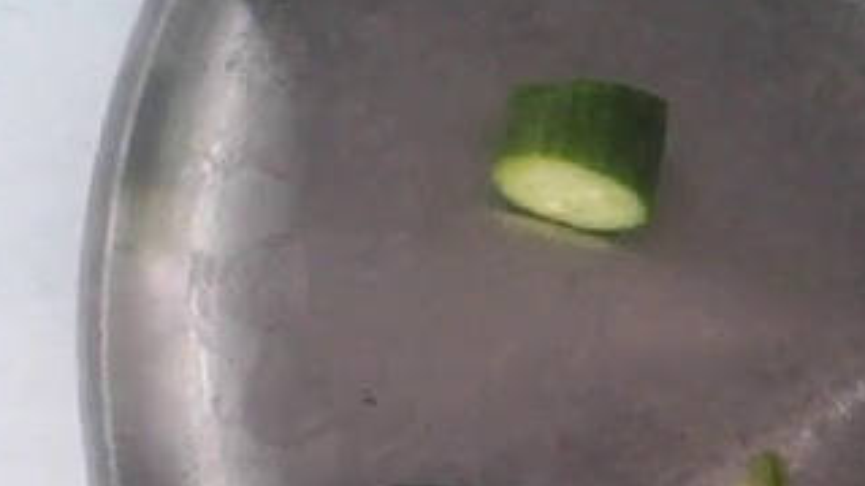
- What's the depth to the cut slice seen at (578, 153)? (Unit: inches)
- 6.6 in.
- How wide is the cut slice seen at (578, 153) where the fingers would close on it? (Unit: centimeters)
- 2.1 cm.
